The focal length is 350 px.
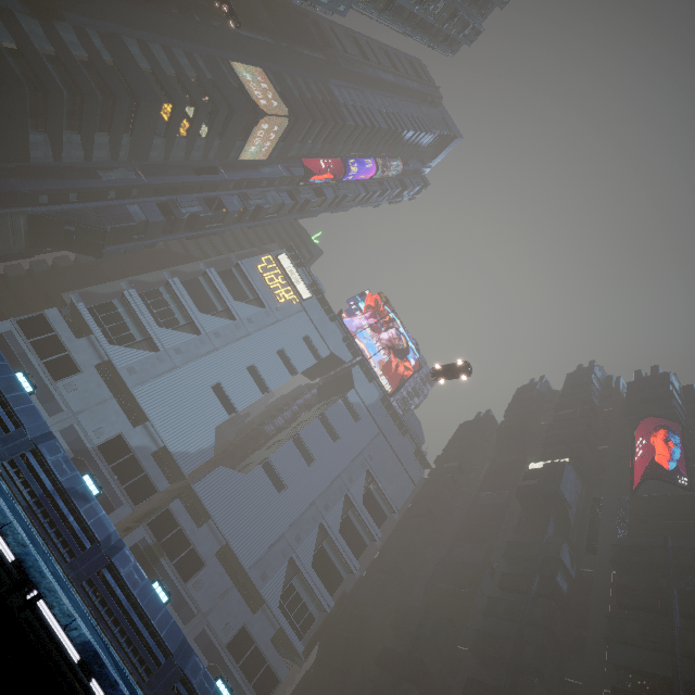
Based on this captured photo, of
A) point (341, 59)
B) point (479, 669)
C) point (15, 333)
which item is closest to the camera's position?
point (479, 669)

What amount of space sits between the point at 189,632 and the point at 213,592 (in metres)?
3.80

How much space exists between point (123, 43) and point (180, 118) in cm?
816

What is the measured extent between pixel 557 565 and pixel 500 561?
10.3 m

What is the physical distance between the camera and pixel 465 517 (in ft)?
195

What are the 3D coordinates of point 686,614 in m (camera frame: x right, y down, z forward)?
(27.83, 21.86, 28.50)

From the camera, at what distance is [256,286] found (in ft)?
189

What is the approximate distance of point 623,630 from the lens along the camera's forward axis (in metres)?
29.5

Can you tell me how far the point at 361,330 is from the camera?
2721 inches

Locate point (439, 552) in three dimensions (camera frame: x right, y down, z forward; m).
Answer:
(14.86, 33.15, 56.28)

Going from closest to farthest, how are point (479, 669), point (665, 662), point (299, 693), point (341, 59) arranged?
point (665, 662) → point (479, 669) → point (299, 693) → point (341, 59)

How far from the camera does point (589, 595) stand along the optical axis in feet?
123

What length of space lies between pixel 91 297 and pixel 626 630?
217ft

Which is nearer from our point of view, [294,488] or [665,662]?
[665,662]

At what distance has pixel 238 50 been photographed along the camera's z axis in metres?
47.9

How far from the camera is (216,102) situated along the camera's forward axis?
43062 mm

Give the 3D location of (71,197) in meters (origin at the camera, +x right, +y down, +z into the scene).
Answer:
(-30.87, -16.80, 38.81)

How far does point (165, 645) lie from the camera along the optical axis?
15484 millimetres

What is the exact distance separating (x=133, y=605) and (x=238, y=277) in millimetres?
48094

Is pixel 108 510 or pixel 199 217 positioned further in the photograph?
pixel 199 217

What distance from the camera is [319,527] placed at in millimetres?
49531

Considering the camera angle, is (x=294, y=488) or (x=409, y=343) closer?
(x=294, y=488)

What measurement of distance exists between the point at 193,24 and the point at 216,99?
8.24 m
